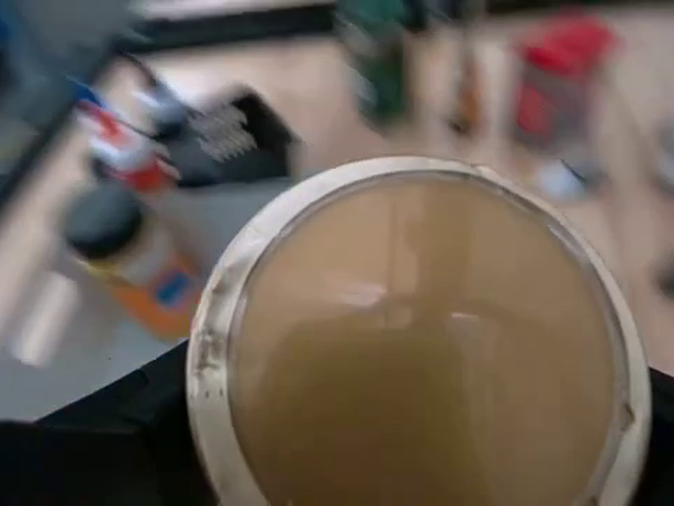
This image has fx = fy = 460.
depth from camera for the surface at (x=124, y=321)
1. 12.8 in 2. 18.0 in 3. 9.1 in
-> 1.
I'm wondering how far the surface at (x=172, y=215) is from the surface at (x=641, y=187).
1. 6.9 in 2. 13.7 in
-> 2.
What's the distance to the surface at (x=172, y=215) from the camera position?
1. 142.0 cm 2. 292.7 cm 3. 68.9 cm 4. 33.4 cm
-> 4.
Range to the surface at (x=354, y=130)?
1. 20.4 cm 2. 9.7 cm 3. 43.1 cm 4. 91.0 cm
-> 3.
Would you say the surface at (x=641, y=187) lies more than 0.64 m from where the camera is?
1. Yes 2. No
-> 2.
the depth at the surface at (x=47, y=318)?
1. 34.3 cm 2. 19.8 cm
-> 1.
